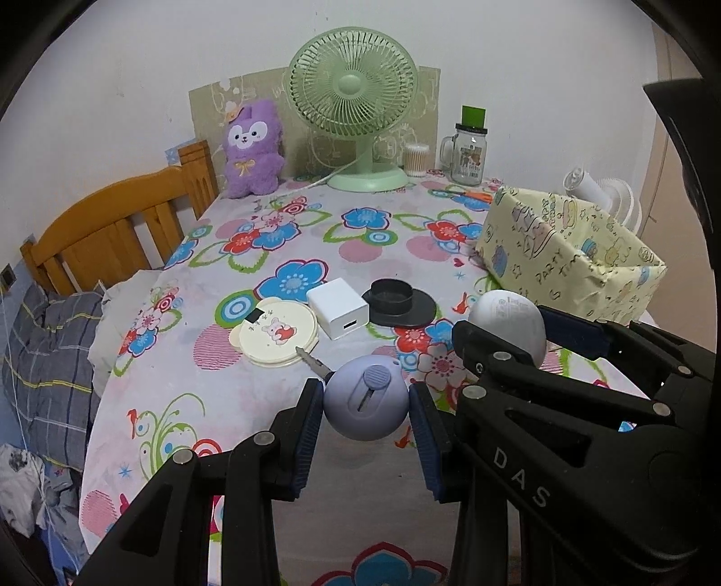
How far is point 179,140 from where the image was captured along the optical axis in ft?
1.507

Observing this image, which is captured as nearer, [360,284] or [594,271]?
[594,271]

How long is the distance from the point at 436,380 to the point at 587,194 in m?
0.769

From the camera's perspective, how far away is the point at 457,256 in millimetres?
327

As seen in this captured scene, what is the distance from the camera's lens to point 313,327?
23.5cm

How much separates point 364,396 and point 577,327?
4.48 inches

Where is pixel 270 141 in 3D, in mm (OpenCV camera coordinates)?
(-191, -355, 462)

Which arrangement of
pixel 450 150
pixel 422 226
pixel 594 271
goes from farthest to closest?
pixel 450 150, pixel 422 226, pixel 594 271

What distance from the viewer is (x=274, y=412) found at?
0.187m

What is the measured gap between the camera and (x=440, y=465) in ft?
0.221

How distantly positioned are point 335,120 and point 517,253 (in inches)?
13.81

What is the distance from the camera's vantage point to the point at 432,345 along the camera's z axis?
229 mm

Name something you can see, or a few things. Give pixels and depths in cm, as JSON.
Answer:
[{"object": "lilac round cutter", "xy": [366, 401], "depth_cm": 11.2}]

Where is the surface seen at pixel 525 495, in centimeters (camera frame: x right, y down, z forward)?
(3.6, 4.0, 4.4)

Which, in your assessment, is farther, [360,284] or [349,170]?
[349,170]

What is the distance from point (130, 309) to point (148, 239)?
0.371 m

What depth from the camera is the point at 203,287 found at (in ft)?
0.965

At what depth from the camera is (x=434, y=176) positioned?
1.906ft
